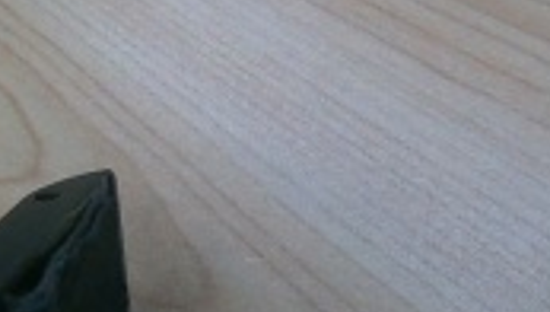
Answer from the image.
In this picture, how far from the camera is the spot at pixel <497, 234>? 11 centimeters
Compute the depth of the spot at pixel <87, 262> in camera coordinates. 8 centimeters
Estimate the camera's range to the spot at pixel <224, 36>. 13 centimeters
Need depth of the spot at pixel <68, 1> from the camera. 13 centimeters
